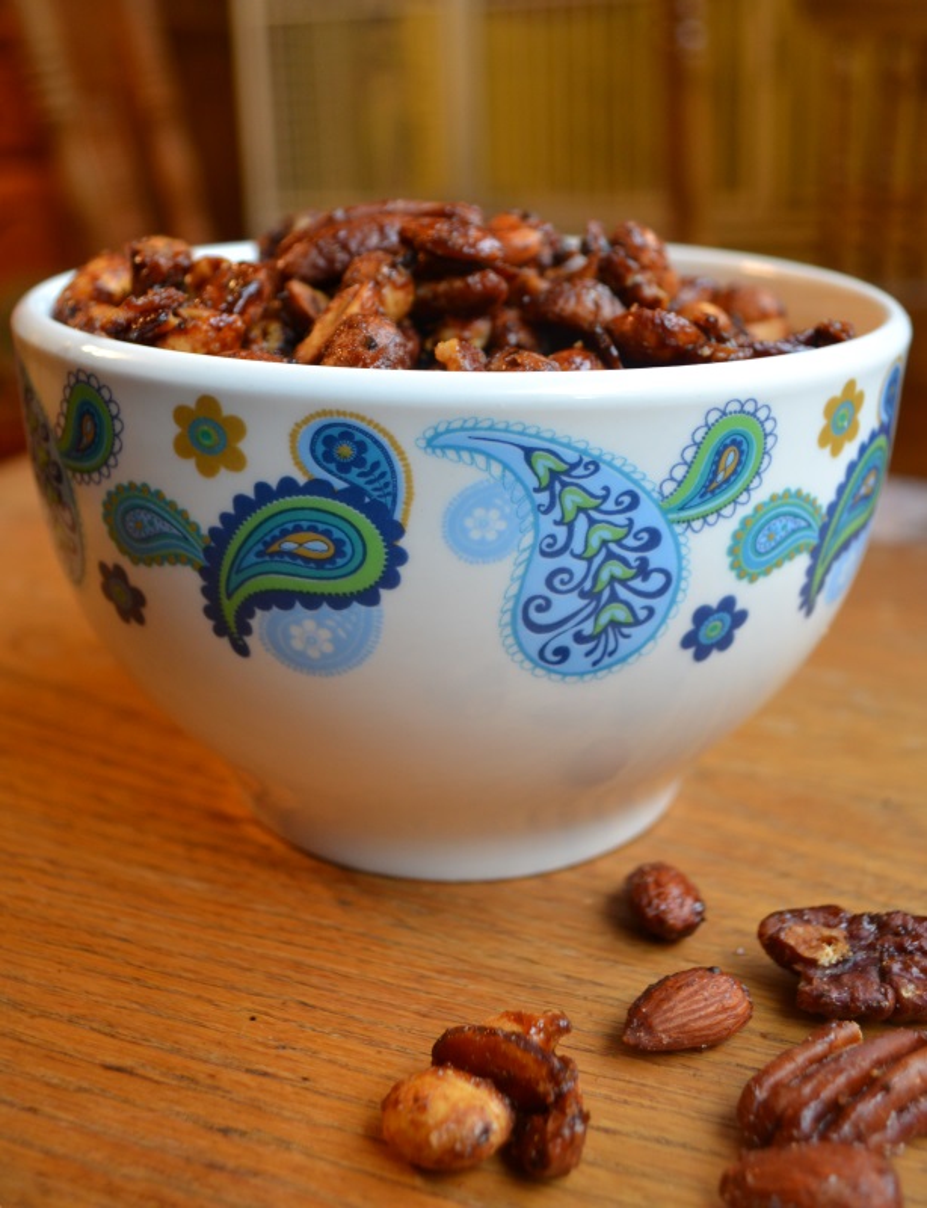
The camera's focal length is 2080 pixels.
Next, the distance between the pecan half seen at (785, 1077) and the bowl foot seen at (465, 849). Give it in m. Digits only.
0.085
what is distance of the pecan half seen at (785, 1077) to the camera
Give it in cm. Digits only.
32.3
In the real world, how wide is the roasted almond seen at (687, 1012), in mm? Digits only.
13
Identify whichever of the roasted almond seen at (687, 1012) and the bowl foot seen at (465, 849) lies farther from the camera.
bowl foot
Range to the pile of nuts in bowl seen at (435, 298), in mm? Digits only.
389
